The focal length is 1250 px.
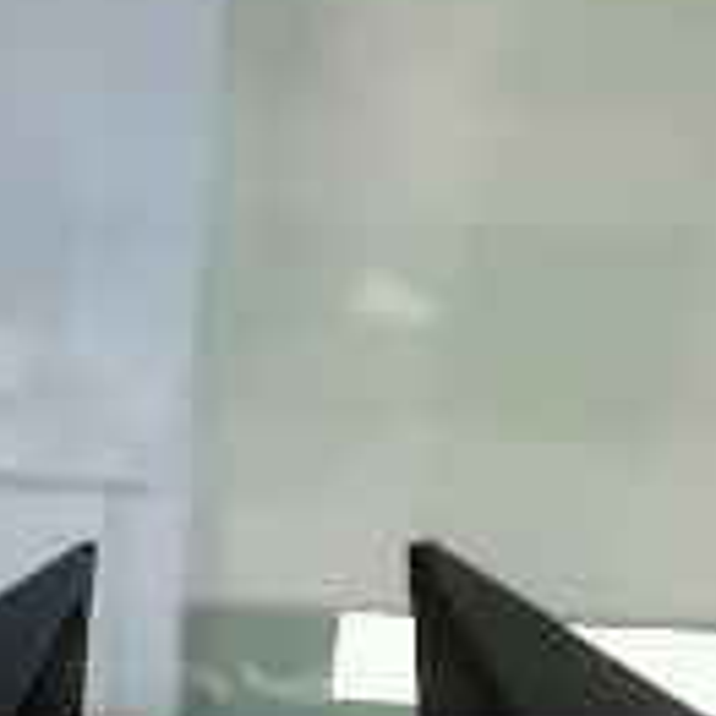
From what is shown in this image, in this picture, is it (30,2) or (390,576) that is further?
(390,576)

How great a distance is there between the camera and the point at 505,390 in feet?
0.764

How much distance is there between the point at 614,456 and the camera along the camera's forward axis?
0.241 m

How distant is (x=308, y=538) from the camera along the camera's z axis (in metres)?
0.244

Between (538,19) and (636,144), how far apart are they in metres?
0.028

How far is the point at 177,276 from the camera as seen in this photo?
217mm

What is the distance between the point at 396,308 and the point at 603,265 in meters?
0.037

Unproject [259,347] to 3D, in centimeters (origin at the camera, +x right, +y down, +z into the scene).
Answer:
(-1.8, -0.2, 22.5)

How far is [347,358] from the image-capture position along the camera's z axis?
0.745ft

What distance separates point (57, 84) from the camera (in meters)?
0.201

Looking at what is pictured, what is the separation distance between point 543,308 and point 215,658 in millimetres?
97

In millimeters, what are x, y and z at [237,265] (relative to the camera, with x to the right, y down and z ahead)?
(-21, -16, 217)

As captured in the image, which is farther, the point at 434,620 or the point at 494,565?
the point at 494,565

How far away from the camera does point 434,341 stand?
0.745 ft

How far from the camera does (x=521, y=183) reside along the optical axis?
0.706 ft

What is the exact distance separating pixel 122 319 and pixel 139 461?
29 mm

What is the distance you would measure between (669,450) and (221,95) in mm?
108

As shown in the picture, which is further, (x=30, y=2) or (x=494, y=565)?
(x=494, y=565)

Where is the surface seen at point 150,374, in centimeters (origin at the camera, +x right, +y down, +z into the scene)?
(-3.8, 0.3, 22.5)

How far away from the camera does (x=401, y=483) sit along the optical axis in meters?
0.240

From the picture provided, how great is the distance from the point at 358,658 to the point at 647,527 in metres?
0.063
